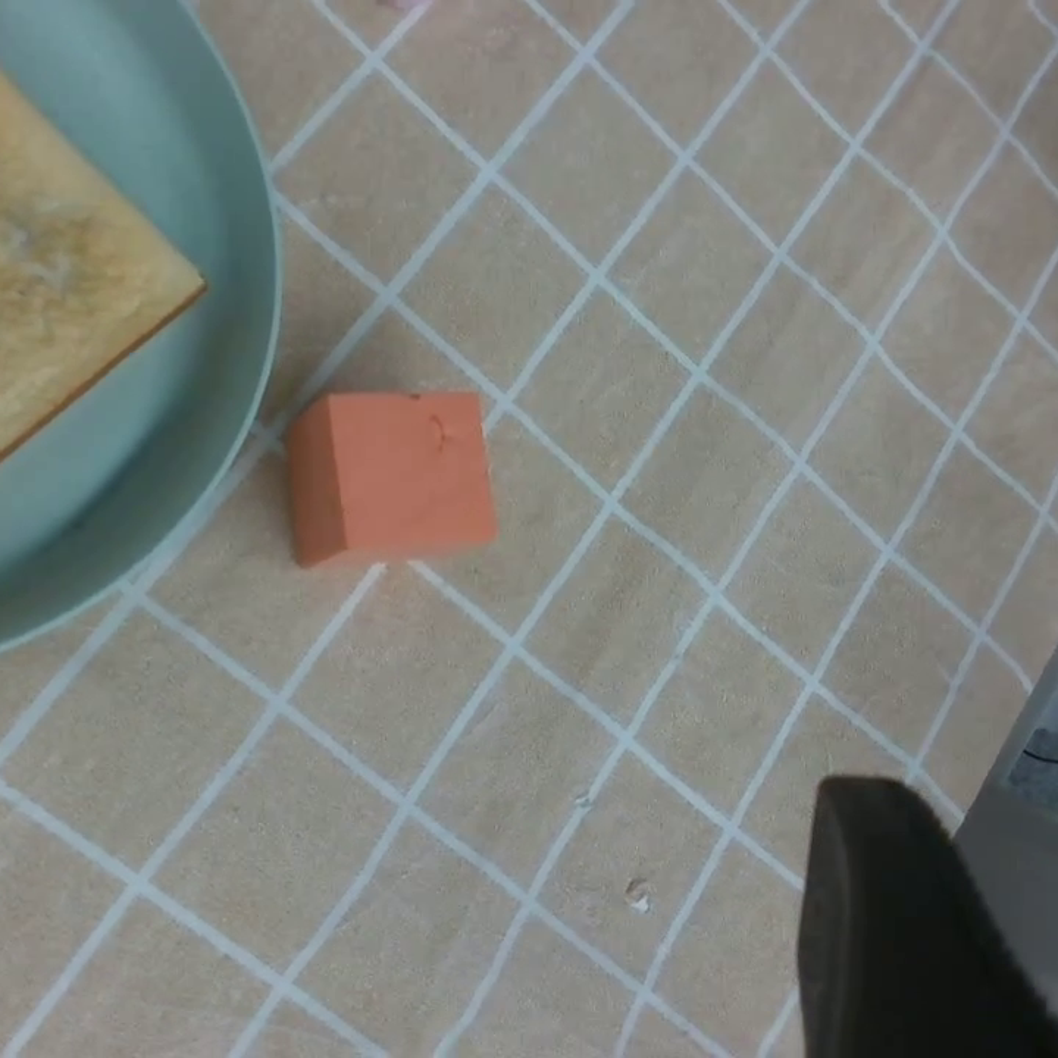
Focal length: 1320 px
Jaw opening for the orange-red block, in centimeters? Format: JSON
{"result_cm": 4.5}
